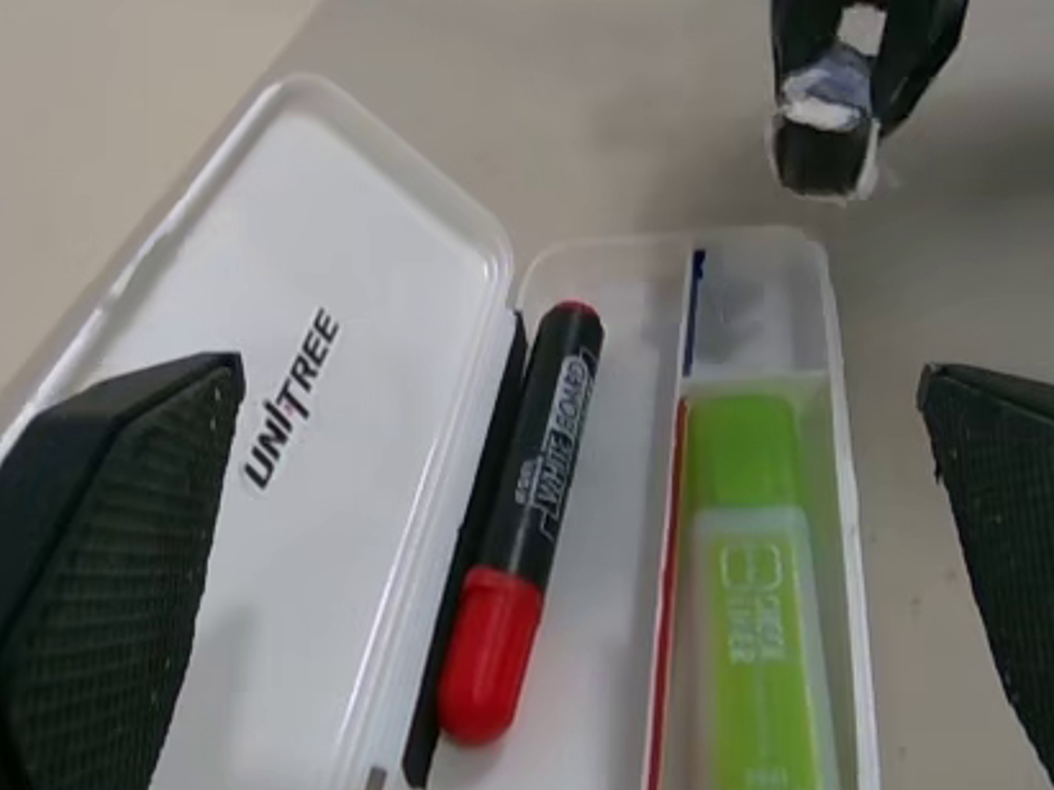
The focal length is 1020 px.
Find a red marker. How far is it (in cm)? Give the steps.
Pixel: (503, 591)
Edge pixels: (493, 516), (558, 532)
Size in pixels = √((558 − 493)² + (532 − 516)²) = 67 px
Actual size ≈ 1.5 cm
Distance from the camera = focal length × actual size ÷ size in pixels = 1020 × 1.5 ÷ 67 = 22.8 cm
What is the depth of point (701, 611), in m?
0.209
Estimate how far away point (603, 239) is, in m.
0.314
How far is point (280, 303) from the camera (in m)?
0.220
